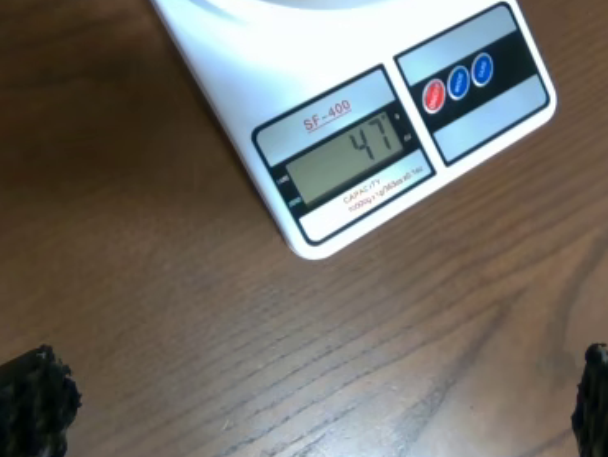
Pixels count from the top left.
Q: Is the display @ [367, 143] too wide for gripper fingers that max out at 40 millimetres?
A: No.
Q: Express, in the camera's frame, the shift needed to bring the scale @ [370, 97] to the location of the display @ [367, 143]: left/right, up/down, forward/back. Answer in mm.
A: 1 to the left / 20 down / 1 back
